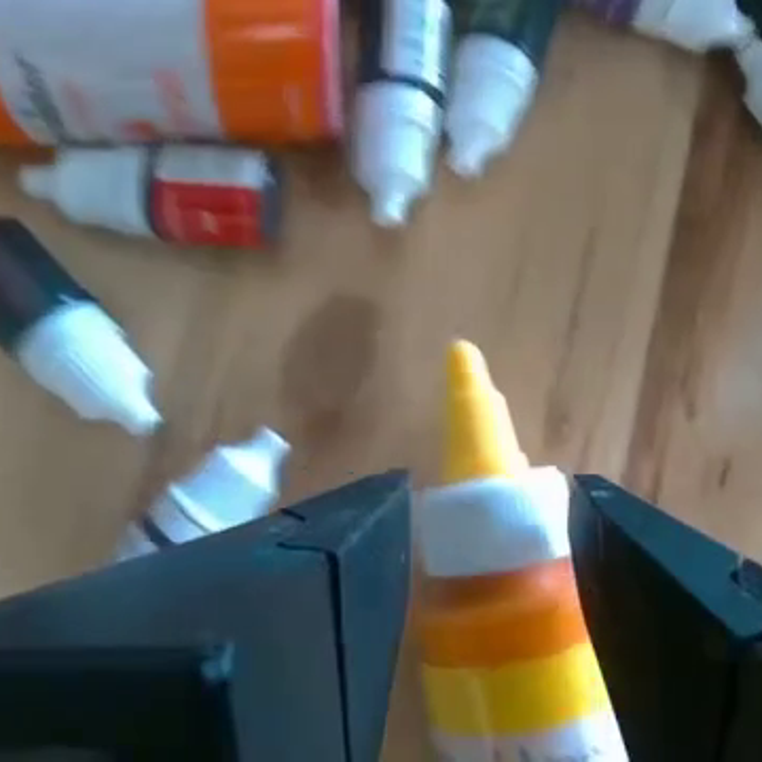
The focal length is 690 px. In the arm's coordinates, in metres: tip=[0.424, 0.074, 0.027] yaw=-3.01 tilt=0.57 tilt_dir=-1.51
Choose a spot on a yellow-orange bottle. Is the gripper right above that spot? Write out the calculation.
Yellow-orange bottle: pixel (483, 583)
Going straight down, the gripper lands at: (498, 497)
Offset right in the image ≈ -0.003 m
Offset up in the image ≈ -0.014 m
Image right, in the arm's axes = (cos(yaw), sin(yaw)) = (cos(-3.01), sin(-3.01)) = (-0.991, -0.131)
Image up, in the arm's axes = (-sin(yaw), cos(yaw)) = (0.131, -0.991)
Move = offset right · image right + offset up · image up = -0.003 · (-0.991, -0.131) + (-0.014) · (0.131, -0.991) = (0.001, 0.014) m
New position = tip + move = (0.424, 0.074) + (0.001, 0.014) = (0.425, 0.088) m
Length of the move = √(0.001² + 0.014²) = 0.014 m
Lined up (within 0.02 m)? 0.014 < 0.02, so yes
